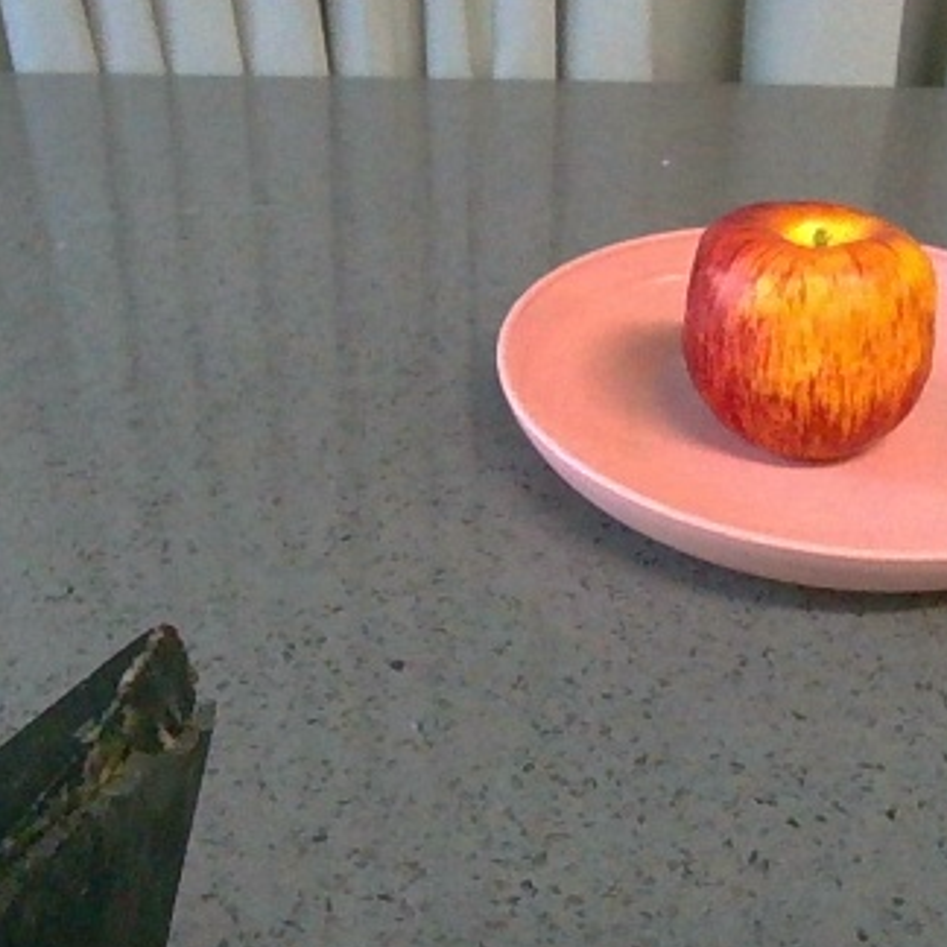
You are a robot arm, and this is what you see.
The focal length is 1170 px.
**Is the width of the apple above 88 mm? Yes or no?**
no

